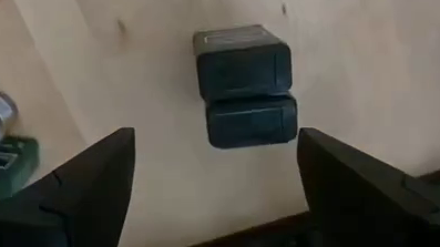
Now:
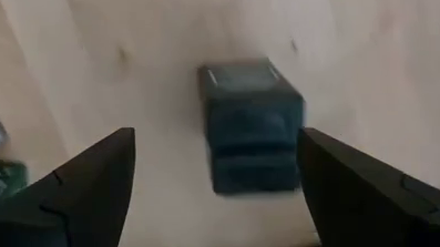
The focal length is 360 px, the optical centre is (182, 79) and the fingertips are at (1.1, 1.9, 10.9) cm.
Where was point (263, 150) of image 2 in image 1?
[255, 102]
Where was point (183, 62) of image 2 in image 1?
[177, 31]
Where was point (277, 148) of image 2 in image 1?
[269, 99]
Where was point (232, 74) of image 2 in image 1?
[222, 34]
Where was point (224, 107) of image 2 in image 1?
[214, 60]
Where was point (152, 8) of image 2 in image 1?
out of view
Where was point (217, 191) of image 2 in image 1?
[215, 144]
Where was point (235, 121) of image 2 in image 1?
[225, 74]
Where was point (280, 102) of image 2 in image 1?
[267, 51]
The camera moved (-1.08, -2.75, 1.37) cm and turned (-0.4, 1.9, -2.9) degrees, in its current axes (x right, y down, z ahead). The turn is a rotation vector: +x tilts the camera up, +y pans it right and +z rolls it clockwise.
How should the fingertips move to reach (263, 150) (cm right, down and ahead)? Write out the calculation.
In image 1: (255, 102)
Lens distortion: small
Without the rotation = (255, 102) rotated by (0.4, -1.9, 2.9) degrees = (241, 103)
Parallax in y = 103 - 150 = -47 px
Pixels from centre = 103 - 79 = 24 px
Depth = (focal length * move down - pixels from centre * move ahead) / parallax = (360 * (-2.75) - 24 * 1.37) / (-47) = (-990 - 32.88) / (-47) = -1022.88 / (-47) = 21.8 cm
Right of the camera = (x - centre x) * depth / focal length = (263 - 182) * 21.8 / 360 = 4.9 cm
Down from the camera = (y - centre y) * depth / focal length = (150 - 79) * 21.8 / 360 = 4.3 cm
Offset = (right, down, depth) - fingertips = (4.9, 4.3, 21.8) - (1.1, 1.9, 10.9) = (3.8, 2.4, 10.9) cm
Between the fingers? no
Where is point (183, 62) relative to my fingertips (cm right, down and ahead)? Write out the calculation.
In image 1: (177, 31)
Lens distortion: small
Without the rotation = (177, 31) rotated by (0.4, -1.9, 2.9) degrees = (168, 28)
Parallax in y = 28 - 62 = -34 px
Pixels from centre = 28 - 79 = -51 px
Depth = (focal length * move down - pixels from centre * move ahead) / parallax = (360 * (-2.75) - (-51) * 1.37) / (-34) = (-990 - (-69.87)) / (-34) = -920.13 / (-34) = 27.1 cm
Right of the camera = (x - centre x) * depth / focal length = (183 - 182) * 27.1 / 360 = 0.1 cm
Down from the camera = (y - centre y) * depth / focal length = (62 - 79) * 27.1 / 360 = -1.3 cm
Offset = (right, down, depth) - fingertips = (0.1, -1.3, 27.1) - (1.1, 1.9, 10.9) = (-1.0, -3.2, 16.2) cm
Between the fingers? no
